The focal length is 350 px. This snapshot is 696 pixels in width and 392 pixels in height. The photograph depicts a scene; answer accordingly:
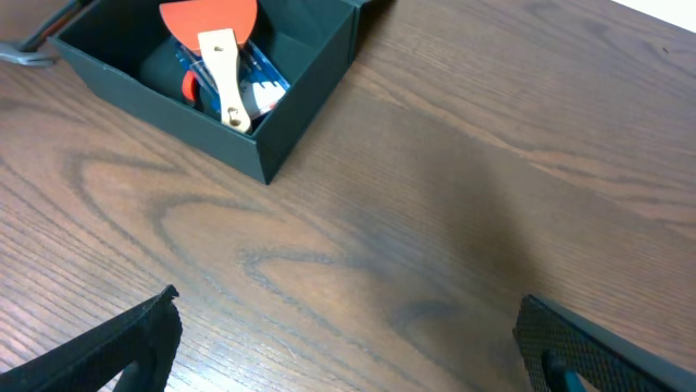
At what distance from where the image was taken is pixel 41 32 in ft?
1.25

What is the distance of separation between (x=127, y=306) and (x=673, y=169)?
0.57m

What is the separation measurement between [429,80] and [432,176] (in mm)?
128

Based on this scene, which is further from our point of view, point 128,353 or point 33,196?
point 33,196

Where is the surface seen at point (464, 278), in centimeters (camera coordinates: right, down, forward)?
(10.9, 7.6, 32.1)

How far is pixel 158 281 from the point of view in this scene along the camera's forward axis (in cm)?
29.3

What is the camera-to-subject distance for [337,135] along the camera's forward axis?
36.9cm

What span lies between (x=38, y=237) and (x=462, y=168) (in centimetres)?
39.5

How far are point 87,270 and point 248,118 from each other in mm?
185

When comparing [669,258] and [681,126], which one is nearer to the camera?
[669,258]

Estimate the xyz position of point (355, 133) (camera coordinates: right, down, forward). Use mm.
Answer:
(11, -64, 372)

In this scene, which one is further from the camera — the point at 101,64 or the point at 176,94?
the point at 176,94

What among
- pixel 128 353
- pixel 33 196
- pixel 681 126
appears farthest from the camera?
pixel 681 126

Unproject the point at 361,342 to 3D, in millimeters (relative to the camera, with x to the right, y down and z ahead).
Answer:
(14, 122, 290)

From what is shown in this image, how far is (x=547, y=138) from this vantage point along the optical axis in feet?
1.29

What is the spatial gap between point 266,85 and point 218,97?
0.164 feet

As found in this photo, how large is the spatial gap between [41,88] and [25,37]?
0.247 ft

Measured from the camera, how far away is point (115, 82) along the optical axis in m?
0.29

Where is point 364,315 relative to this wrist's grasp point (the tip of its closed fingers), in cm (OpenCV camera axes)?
(1.7, 6.8, 20.4)

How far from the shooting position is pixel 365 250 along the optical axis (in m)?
0.32

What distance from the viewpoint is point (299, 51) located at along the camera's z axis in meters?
0.41

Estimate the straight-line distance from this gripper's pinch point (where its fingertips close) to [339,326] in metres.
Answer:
0.21

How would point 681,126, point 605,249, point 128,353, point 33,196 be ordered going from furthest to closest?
point 681,126, point 605,249, point 33,196, point 128,353

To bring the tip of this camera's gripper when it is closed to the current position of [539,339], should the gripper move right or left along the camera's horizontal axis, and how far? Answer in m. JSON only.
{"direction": "right", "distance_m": 0.047}

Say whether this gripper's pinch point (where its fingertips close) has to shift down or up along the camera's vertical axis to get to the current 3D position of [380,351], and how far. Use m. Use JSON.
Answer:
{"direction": "down", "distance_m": 0.094}

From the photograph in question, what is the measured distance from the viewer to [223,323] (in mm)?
285

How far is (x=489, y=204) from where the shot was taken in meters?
0.35
